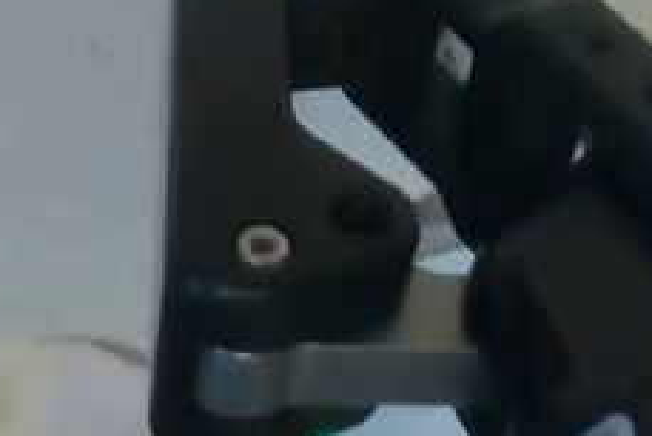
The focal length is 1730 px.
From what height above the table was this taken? The camera is at 37.2 cm.
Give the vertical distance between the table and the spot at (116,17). It's 0.0 cm up.
